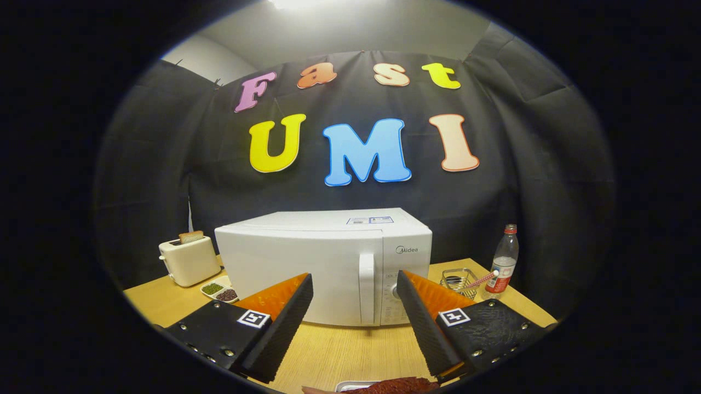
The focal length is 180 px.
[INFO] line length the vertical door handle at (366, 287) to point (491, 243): 59.2cm.
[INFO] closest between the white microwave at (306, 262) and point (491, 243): The white microwave at (306, 262).
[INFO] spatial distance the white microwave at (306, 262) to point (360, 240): 9.3cm.
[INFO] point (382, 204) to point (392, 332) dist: 49.6cm.
